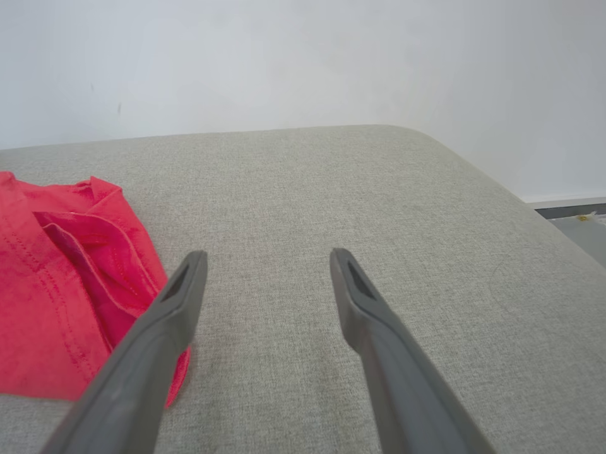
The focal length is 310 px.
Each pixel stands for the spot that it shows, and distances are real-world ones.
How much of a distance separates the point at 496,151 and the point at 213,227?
2.212ft

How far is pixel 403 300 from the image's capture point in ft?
0.63

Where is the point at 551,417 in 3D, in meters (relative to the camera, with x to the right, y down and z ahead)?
(0.118, 0.090, 0.143)

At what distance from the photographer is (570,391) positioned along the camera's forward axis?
153 millimetres

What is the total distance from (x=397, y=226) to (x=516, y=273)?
0.09 m

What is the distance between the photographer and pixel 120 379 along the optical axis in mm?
61

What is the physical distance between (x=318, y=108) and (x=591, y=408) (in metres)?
0.54

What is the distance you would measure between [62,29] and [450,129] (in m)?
0.68

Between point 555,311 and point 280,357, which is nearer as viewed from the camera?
point 280,357

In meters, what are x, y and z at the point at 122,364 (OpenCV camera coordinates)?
(-0.041, 0.031, 0.064)

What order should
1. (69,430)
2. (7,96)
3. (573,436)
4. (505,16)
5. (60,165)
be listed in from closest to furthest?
(69,430), (573,436), (60,165), (7,96), (505,16)

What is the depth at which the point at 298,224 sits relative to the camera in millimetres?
243

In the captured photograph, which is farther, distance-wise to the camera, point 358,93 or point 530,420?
point 358,93

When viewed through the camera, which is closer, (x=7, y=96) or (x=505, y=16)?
(x=7, y=96)

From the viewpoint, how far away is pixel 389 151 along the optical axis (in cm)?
37.9

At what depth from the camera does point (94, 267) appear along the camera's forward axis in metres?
0.15

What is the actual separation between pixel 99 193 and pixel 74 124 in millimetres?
416

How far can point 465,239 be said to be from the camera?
244 mm

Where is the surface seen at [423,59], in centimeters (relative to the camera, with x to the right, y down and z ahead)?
(20.6, -28.6, 56.3)

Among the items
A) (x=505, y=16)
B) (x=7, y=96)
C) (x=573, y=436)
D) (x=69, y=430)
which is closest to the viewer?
(x=69, y=430)

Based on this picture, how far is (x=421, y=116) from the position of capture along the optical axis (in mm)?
619

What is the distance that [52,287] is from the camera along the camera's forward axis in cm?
14.5
